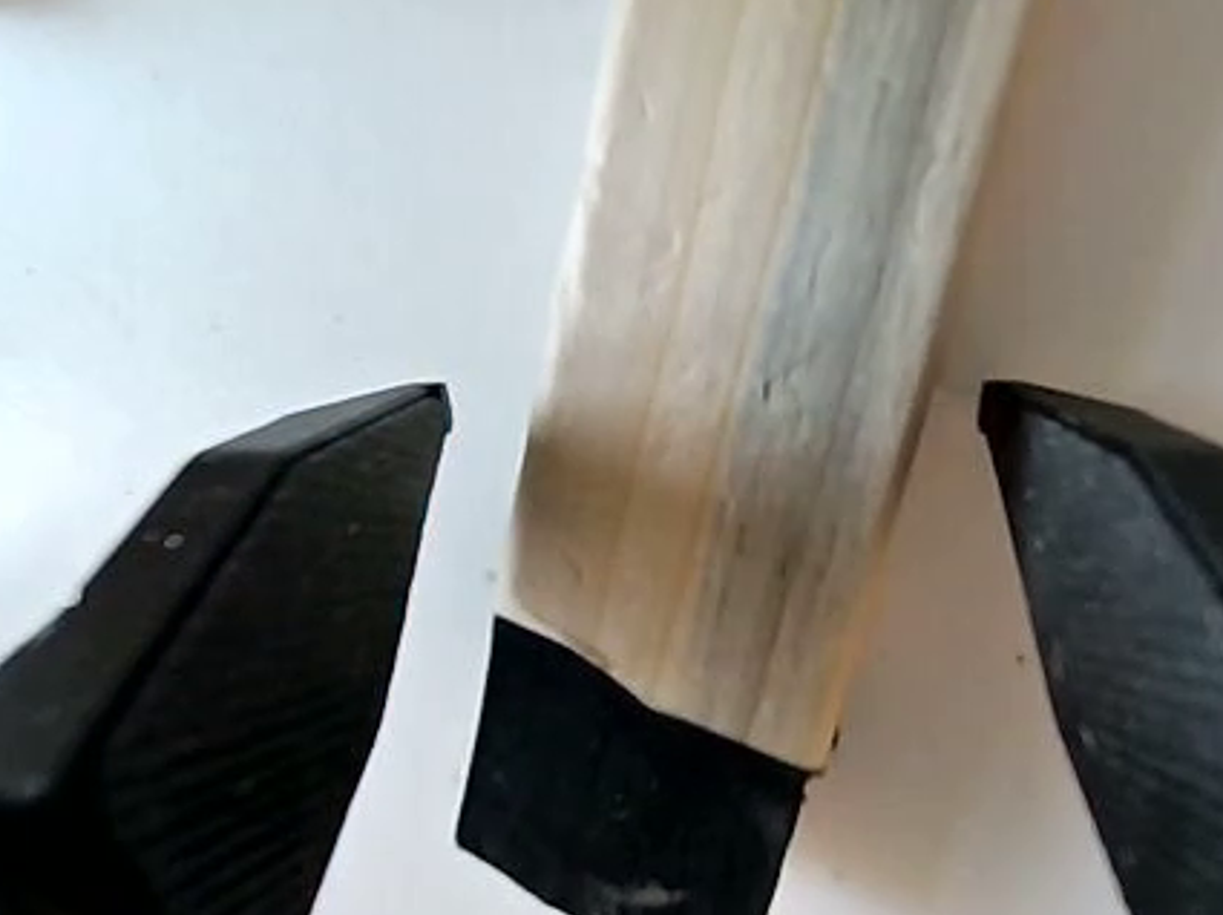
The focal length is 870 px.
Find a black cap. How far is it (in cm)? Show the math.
Pixel: (634, 818)
Opposite edges: (479, 739), (773, 891)
Size in pixels = sqrt((773 - 479)^2 + (891 - 739)^2) = 331 px
Physical size: about 3.7 cm
Distance = focal length * physical size / size in pixels = 870 * 3.7 / 331 = 9.7 cm
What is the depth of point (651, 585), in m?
0.093
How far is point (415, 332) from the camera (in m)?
0.113
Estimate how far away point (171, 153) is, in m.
0.120
